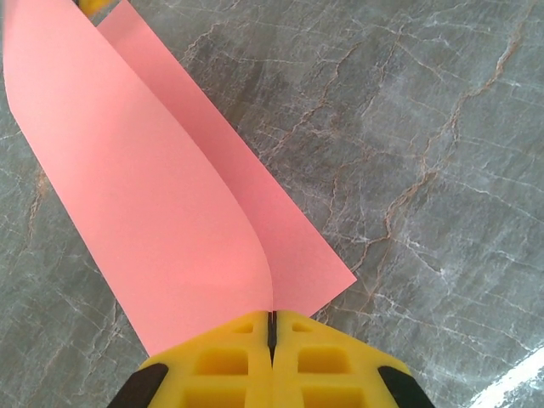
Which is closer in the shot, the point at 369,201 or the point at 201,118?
the point at 369,201

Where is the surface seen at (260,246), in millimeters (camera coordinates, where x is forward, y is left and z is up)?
(145, 3, -18)

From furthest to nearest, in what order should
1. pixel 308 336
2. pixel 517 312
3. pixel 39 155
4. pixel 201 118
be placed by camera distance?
1. pixel 39 155
2. pixel 201 118
3. pixel 517 312
4. pixel 308 336

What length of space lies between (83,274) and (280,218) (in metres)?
0.104

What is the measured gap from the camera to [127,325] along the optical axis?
0.516 feet

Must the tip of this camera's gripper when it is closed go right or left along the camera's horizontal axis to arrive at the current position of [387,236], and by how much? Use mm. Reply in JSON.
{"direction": "right", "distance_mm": 46}

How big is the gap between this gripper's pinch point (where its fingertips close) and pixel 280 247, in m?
0.052

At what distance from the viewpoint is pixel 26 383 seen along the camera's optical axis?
6.58 inches

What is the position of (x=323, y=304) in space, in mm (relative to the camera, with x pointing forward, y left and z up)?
(136, -23, -41)

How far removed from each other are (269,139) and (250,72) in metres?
0.035

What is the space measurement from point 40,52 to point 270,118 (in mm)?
140

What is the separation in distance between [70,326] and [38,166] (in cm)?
8.9

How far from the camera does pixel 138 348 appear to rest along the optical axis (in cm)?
15.4

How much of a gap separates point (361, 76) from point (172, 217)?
0.105 meters

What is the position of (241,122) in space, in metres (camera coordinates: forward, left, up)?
(0.155, 0.012, 0.038)

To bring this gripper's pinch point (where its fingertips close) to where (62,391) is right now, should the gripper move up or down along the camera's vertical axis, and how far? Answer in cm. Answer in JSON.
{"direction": "down", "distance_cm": 5.6}

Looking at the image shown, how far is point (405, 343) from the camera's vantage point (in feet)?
0.416

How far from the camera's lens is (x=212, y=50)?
0.164 meters

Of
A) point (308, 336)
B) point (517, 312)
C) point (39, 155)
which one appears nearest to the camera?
point (308, 336)

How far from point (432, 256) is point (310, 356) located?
0.262 feet

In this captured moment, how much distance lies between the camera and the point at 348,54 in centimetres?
14.6

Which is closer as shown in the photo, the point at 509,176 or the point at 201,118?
the point at 509,176

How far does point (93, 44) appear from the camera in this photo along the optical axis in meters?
0.174

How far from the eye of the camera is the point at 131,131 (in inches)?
6.44

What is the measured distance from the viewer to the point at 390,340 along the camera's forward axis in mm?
128

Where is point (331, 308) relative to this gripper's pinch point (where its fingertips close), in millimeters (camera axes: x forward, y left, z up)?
(41, -25, -7)

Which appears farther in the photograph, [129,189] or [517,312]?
[129,189]
